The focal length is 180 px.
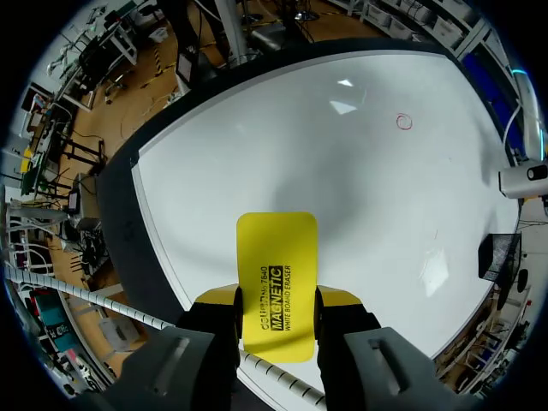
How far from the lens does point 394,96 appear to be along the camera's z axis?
0.642ft

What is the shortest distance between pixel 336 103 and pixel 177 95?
1.397 metres

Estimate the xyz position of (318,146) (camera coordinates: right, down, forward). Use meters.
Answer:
(0.046, -0.072, 0.195)

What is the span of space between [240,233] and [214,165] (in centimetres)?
13.3

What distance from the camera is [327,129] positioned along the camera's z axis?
0.196 metres

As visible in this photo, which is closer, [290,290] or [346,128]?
[290,290]

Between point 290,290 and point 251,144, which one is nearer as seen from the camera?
point 290,290

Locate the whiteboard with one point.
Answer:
(342, 189)

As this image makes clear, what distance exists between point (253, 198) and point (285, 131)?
0.087m

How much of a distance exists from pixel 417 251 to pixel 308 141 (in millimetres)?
197

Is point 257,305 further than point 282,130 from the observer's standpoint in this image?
No

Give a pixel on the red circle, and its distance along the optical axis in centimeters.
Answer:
[404,122], 19.2 centimeters

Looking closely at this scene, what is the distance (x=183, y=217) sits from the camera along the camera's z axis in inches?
7.75

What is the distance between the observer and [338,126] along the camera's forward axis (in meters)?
0.196

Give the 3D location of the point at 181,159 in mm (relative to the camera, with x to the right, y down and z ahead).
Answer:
(-125, -64, 203)

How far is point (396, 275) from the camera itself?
17.8cm

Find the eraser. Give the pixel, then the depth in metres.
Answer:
[276,252], 0.094 metres

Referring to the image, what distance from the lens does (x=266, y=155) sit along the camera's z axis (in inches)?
7.76

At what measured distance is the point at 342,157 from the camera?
7.58 inches

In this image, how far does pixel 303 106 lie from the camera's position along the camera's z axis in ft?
0.656
